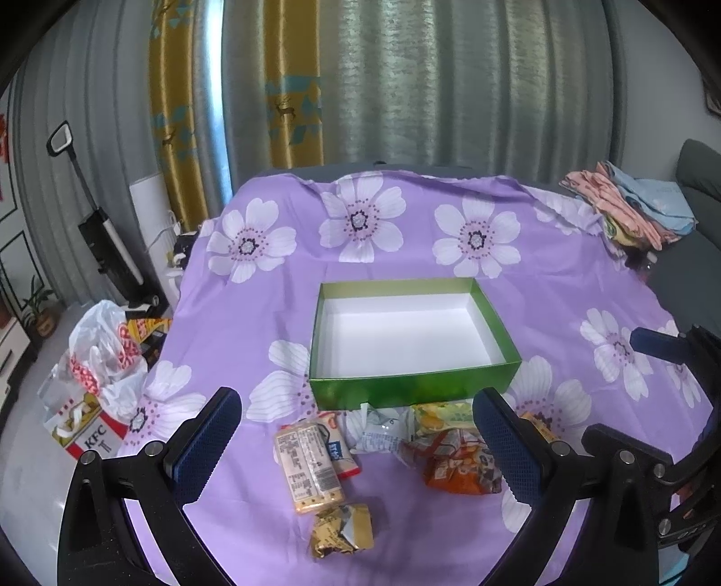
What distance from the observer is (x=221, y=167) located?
0.895m

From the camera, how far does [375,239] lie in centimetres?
65.9

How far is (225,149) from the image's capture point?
862 millimetres

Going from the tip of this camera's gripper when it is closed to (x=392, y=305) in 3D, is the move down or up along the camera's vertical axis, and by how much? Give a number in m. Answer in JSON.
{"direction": "up", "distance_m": 0.039}

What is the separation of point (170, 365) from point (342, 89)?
1001mm

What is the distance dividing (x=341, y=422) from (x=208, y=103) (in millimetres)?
1127

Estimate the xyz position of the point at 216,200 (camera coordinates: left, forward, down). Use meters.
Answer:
(0.573, 0.961, -0.434)

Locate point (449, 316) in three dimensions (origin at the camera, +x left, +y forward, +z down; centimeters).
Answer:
(-16.5, 48.2, 1.6)

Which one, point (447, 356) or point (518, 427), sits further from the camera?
point (447, 356)

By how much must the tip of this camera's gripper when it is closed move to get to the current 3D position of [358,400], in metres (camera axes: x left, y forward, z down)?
(0.000, 0.199, 0.080)

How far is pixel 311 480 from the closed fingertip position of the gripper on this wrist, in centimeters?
19.2

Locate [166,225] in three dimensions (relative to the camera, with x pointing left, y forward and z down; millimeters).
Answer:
(776, 899, -337)

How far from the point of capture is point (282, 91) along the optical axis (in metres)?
0.732

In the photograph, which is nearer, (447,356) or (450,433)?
(450,433)

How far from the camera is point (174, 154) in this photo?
2.750 feet

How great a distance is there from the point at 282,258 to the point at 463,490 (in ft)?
1.987

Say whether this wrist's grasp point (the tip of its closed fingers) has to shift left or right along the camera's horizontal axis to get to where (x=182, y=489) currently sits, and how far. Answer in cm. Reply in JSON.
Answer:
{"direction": "left", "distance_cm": 5.0}

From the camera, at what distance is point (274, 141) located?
0.894m

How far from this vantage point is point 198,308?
50.8cm

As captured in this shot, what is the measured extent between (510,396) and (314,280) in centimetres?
43.6

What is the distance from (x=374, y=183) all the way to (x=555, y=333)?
0.517 meters

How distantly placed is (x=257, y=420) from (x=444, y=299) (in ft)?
1.199

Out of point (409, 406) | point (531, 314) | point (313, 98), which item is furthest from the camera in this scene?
point (313, 98)

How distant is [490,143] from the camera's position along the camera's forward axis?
2.891ft

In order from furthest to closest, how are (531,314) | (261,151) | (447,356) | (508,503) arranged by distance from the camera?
(261,151)
(531,314)
(447,356)
(508,503)

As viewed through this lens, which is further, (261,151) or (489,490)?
(261,151)

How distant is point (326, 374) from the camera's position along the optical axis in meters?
0.392
